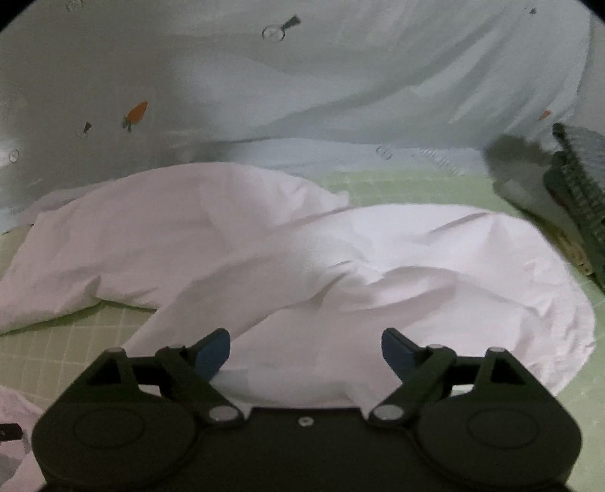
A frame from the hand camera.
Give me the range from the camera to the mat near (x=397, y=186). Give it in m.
The depth is 0.412 m.

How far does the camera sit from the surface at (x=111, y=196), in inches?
It's about 14.7 in away.

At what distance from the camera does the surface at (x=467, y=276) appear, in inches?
Estimated at 10.8 in.

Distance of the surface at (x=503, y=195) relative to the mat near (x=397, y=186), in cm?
It comes to 22.4 cm.

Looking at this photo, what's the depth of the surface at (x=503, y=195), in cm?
Looks like 42.2 cm.

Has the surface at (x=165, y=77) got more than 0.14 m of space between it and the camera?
Yep.

